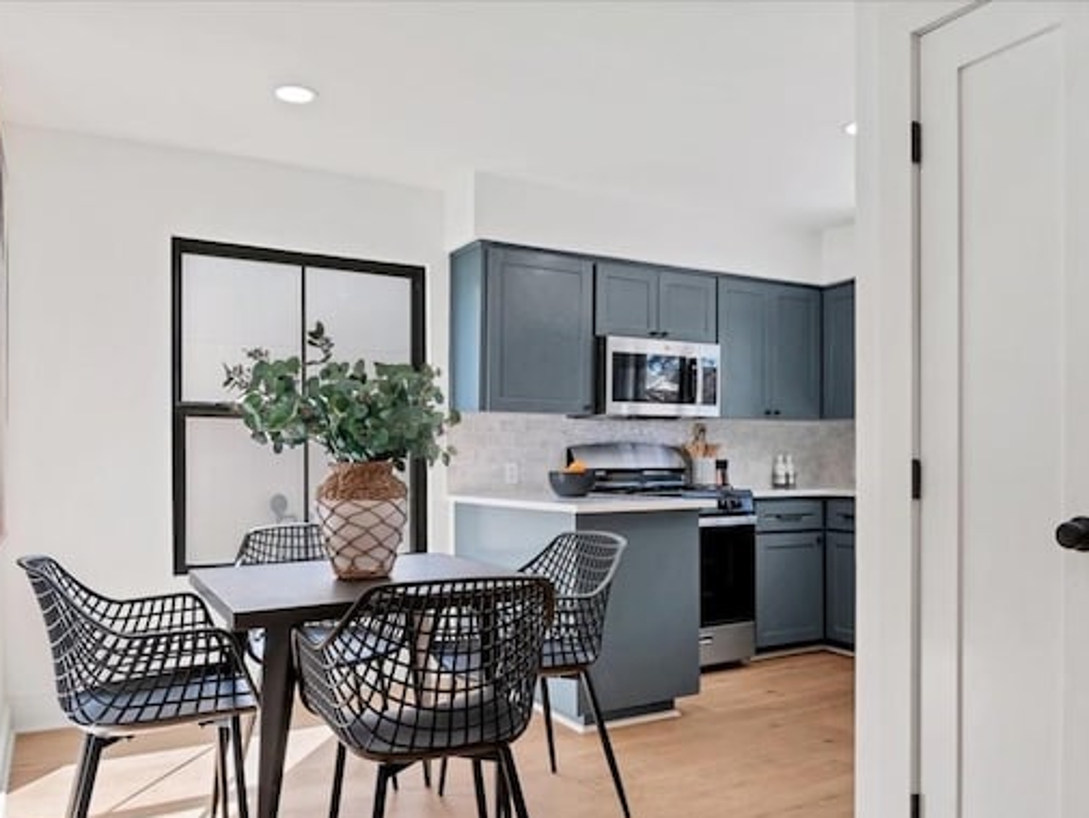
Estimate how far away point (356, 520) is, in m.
2.47
